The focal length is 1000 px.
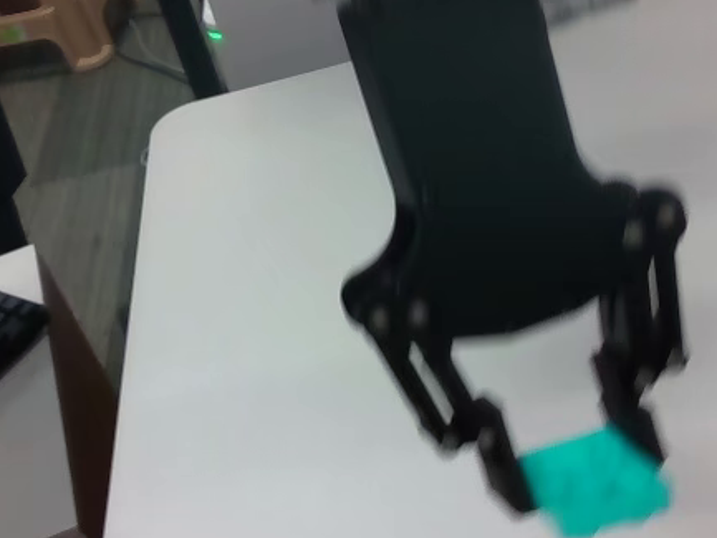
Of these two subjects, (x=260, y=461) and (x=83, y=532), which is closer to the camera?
(x=260, y=461)

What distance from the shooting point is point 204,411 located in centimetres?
46.2

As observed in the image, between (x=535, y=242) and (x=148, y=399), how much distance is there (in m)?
0.27

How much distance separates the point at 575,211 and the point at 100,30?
217.8cm

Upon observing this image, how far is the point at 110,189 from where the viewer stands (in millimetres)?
1947

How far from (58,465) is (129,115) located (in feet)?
4.92

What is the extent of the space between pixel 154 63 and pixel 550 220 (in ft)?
6.83

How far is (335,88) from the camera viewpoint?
641mm

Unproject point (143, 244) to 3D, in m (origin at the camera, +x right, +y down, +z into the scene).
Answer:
(-0.122, -0.014, 0.565)

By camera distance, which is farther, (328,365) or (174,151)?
(174,151)

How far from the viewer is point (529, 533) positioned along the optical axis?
1.248 feet

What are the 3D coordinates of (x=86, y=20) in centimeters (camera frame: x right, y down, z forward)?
(-60.3, -55.0, 223.8)

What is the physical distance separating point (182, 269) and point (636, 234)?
0.33m

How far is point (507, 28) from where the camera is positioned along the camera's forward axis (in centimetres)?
23.7

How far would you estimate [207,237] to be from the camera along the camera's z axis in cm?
55.7

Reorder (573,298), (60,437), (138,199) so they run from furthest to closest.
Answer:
(138,199)
(60,437)
(573,298)

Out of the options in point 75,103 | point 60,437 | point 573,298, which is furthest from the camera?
point 75,103

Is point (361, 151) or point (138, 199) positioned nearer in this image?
point (361, 151)

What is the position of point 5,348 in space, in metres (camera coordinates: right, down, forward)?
(-0.290, 0.065, 0.814)

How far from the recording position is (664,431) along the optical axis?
40.2 centimetres

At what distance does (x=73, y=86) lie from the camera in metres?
2.28

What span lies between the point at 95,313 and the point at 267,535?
4.385 ft

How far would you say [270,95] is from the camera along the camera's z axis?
652 millimetres
